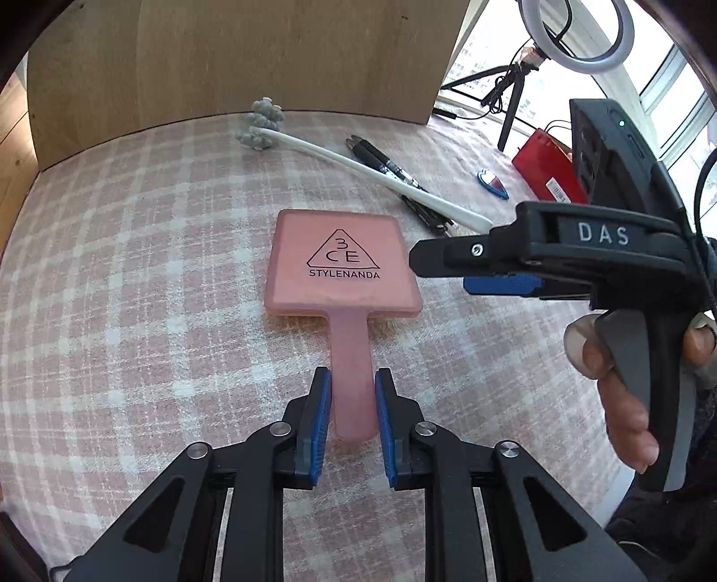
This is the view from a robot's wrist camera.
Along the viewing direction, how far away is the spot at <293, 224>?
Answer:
17.5 cm
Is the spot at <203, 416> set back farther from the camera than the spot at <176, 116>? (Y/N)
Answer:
N
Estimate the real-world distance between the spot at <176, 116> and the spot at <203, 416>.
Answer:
30.6 cm
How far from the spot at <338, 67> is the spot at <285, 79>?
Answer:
6.2 cm
